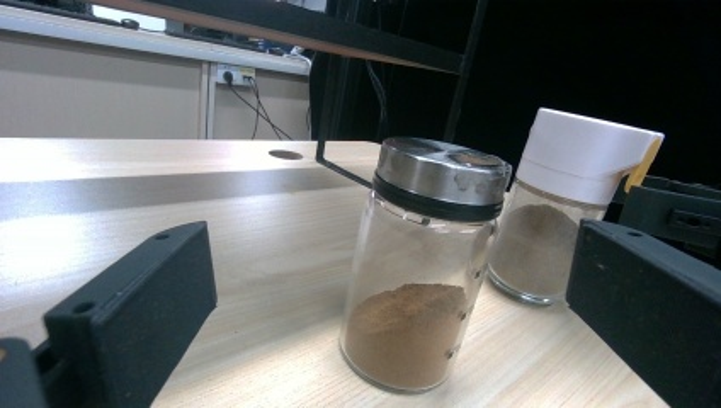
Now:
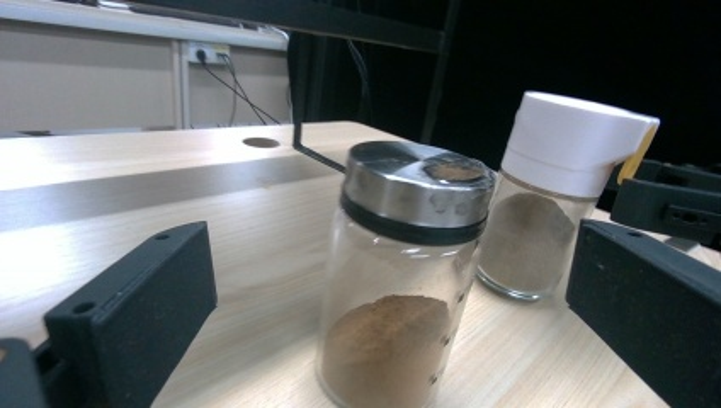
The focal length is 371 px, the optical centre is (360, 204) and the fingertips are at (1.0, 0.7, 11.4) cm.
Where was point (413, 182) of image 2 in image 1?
[440, 162]
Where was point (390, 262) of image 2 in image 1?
[416, 237]
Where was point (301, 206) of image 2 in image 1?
[324, 211]
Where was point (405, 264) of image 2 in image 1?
[429, 239]
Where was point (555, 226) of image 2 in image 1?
[565, 233]
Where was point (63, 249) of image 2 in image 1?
[77, 236]
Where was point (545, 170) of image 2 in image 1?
[556, 177]
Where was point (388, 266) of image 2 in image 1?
[414, 241]
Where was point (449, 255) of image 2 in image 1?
[468, 233]
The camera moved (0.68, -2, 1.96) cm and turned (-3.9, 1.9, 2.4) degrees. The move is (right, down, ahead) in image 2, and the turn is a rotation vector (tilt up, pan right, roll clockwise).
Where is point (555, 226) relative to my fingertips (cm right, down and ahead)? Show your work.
Match in image 1: (565, 233)
Lens distortion: small
Without the rotation = (565, 233) rotated by (3.9, -1.9, -2.4) degrees = (549, 199)
Shift in y = 199 − 226 = -27 px
Pixels from centre = 199 − 204 = -5 px
Depth = (focal length × move down − pixels from centre × move ahead) / shift = (371 × (-2) − (-5) × 1.96) / (-27) = (-742 − (-9.8)) / (-27) = -732.2 / (-27) = 27.1 cm
Right of the camera = (x − centre x) × depth / focal length = (555 − 360) × 27.1 / 371 = 14.2 cm
Down from the camera = (y − centre y) × depth / focal length = (226 − 204) × 27.1 / 371 = 1.6 cm
Offset = (right, down, depth) − fingertips = (14.2, 1.6, 27.1) − (1.0, 0.7, 11.4) = (13.2, 0.9, 15.7) cm
Between the fingers? no
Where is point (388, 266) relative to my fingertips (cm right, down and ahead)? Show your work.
Match in image 1: (414, 241)
Lens distortion: small
Without the rotation = (414, 241) rotated by (3.9, -1.9, -2.4) degrees = (402, 214)
Shift in y = 214 − 266 = -52 px
Pixels from centre = 214 − 204 = 10 px
Depth = (focal length × move down − pixels from centre × move ahead) / shift = (371 × (-2) − 10 × 1.96) / (-52) = (-742 − 19.6) / (-52) = -761.6 / (-52) = 14.6 cm
Right of the camera = (x − centre x) × depth / focal length = (388 − 360) × 14.6 / 371 = 1.1 cm
Down from the camera = (y − centre y) × depth / focal length = (266 − 204) × 14.6 / 371 = 2.4 cm
Offset = (right, down, depth) − fingertips = (1.1, 2.4, 14.6) − (1.0, 0.7, 11.4) = (0.1, 1.7, 3.2) cm
Between the fingers? no
